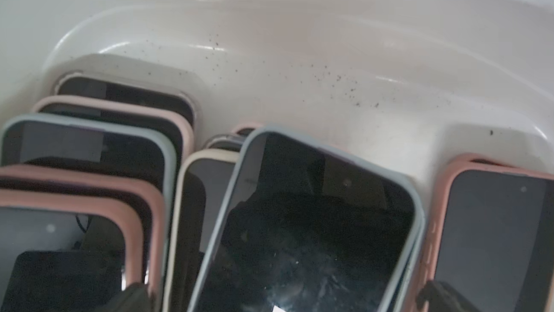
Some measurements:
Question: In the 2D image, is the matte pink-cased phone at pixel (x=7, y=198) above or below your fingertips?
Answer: In the 2D image, the matte pink-cased phone at pixel (x=7, y=198) is above the fingertips.

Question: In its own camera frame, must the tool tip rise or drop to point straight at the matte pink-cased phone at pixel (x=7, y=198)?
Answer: Go up.

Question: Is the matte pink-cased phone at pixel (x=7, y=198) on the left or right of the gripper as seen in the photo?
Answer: Left.

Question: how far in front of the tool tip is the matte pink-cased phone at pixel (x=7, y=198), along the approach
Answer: Estimated 20 mm.

